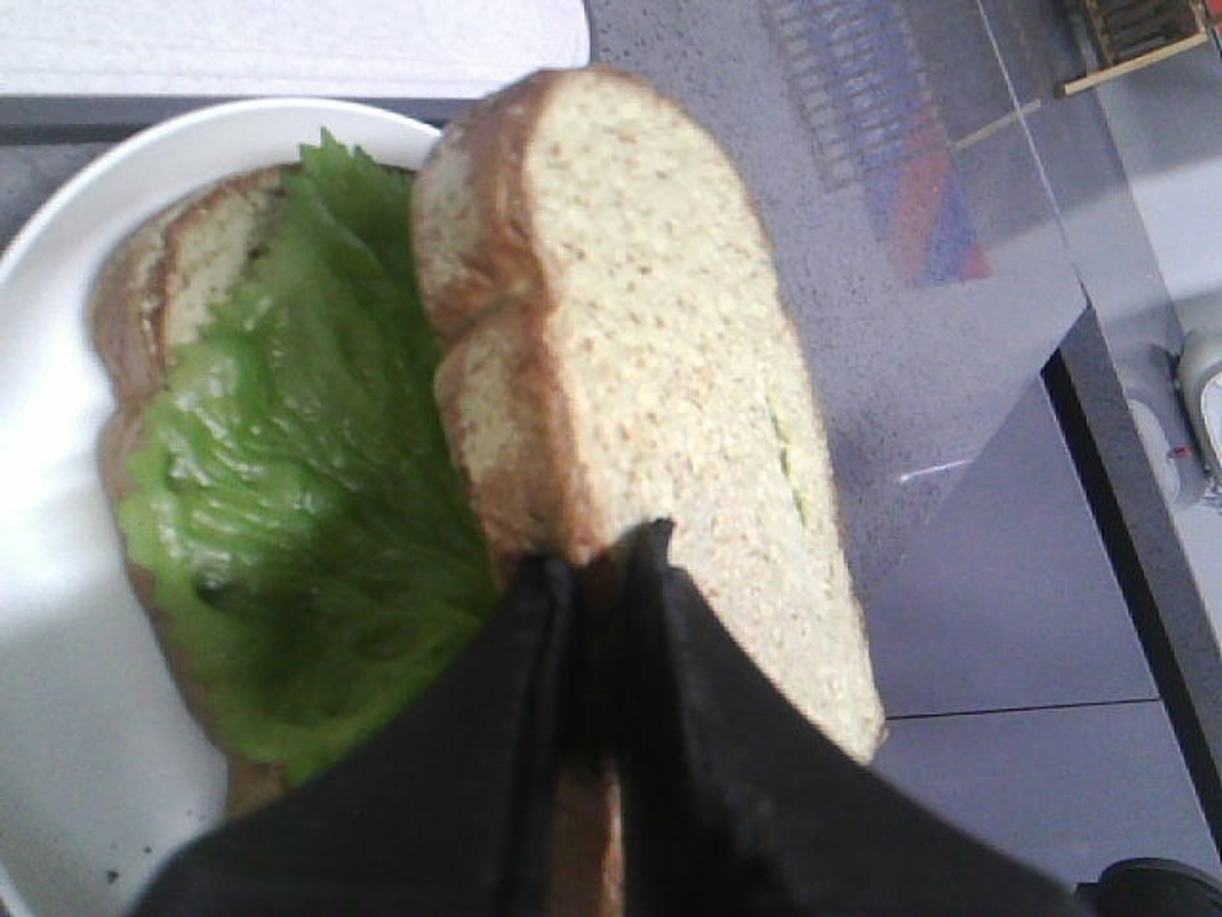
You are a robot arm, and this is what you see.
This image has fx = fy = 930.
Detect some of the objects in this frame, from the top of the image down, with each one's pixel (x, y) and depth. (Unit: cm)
- white cutting board: [348, 48]; 21.5 cm
- green lettuce leaf: [300, 518]; 15.2 cm
- white plate: [105, 770]; 14.1 cm

